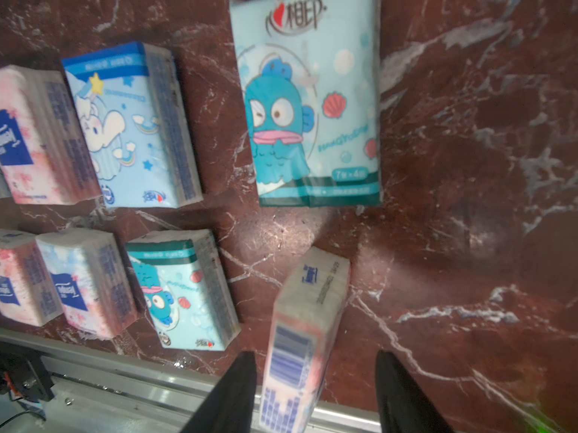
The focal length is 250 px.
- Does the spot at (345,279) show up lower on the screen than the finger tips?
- No.
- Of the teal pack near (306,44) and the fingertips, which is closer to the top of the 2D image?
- The teal pack near (306,44).
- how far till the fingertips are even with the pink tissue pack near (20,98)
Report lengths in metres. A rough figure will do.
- 0.09 m.
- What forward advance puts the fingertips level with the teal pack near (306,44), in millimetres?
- 40 mm.
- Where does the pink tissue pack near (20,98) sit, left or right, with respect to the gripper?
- Left.
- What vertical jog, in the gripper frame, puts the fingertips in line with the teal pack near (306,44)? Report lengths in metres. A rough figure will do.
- 0.10 m up.
